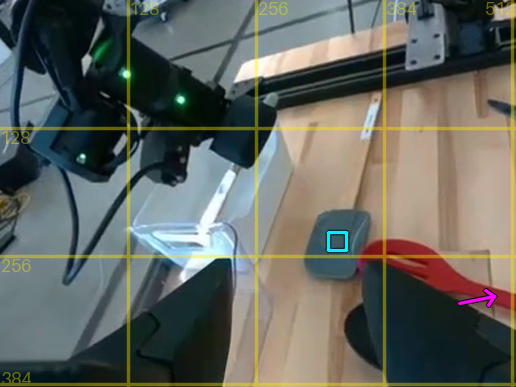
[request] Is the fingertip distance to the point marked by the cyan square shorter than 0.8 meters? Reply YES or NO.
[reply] YES
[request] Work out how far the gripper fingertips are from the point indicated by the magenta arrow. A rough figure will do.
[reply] ~0.30 meters
